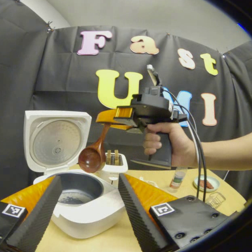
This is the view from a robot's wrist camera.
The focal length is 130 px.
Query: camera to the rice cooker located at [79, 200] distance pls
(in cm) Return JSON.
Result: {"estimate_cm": 43.3}
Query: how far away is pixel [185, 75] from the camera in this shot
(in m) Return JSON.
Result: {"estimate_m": 0.995}
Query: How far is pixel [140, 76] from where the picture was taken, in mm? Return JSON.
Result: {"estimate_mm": 960}
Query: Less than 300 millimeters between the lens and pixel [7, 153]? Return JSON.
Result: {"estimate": false}
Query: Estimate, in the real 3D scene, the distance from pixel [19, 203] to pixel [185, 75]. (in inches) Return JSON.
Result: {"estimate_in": 49.9}
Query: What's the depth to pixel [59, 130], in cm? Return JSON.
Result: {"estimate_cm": 40.2}
